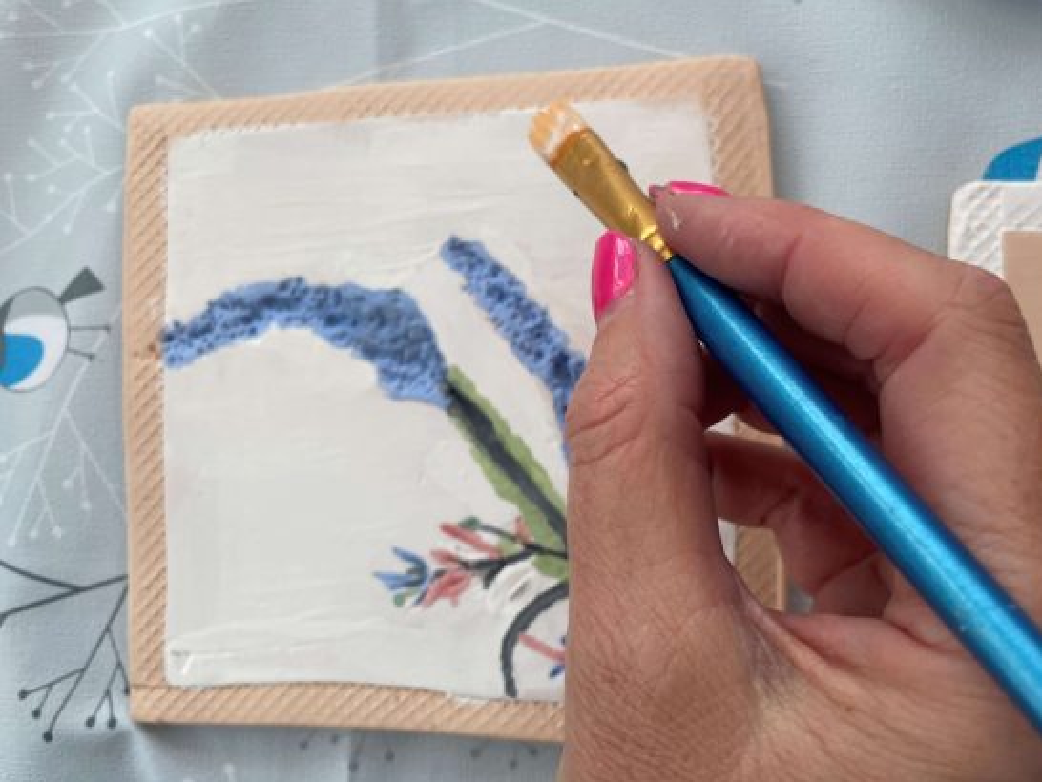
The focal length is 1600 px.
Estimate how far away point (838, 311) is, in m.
0.214
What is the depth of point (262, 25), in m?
0.286
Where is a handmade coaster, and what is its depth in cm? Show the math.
Position in the image: (376, 391)
Opposite edges: (250, 718), (491, 82)
Apparent size = √((491 − 250)² + (718 − 82)²) = 680 px
Physical size ≈ 11.7 cm
Depth = focal length × physical size / apparent size = 1600 × 11.7 / 680 = 27.5 cm
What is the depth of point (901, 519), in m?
0.196
